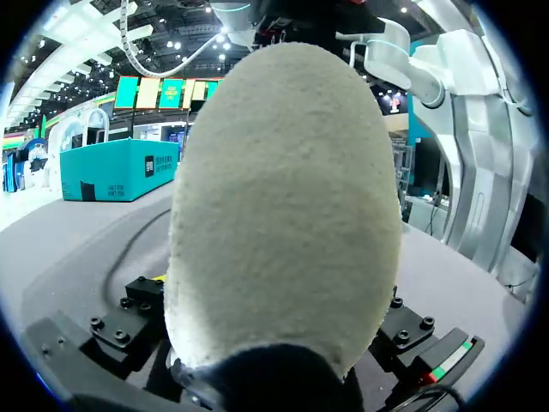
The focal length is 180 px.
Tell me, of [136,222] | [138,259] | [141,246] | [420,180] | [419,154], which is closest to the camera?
[138,259]

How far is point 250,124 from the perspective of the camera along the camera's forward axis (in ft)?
0.138

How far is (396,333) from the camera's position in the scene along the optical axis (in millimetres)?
42

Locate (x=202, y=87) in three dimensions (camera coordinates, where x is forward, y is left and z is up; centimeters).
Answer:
(213.9, 98.2, 173.1)

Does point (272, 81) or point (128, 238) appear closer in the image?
point (272, 81)

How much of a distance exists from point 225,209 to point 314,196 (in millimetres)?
19

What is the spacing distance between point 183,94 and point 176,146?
191.49 inches

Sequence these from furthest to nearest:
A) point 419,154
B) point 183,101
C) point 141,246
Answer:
point 183,101 > point 419,154 > point 141,246

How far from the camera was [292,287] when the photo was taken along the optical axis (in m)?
0.034

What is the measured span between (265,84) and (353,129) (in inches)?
1.09

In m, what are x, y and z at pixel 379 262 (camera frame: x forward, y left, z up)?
(0.038, -0.028, -0.014)

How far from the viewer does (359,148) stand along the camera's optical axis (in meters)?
0.041

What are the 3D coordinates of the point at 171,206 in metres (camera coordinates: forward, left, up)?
(0.322, 0.192, -0.002)

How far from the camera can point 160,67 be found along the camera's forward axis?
10.883 ft

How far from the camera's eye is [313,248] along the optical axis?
3.6cm

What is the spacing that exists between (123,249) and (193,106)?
8.328ft

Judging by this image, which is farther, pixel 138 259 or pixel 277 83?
pixel 138 259

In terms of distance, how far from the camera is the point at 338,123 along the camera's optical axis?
1.65 inches

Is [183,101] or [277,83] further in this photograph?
[183,101]

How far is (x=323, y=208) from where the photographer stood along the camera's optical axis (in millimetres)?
38

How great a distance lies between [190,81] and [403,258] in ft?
18.689

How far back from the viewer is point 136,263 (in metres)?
0.140
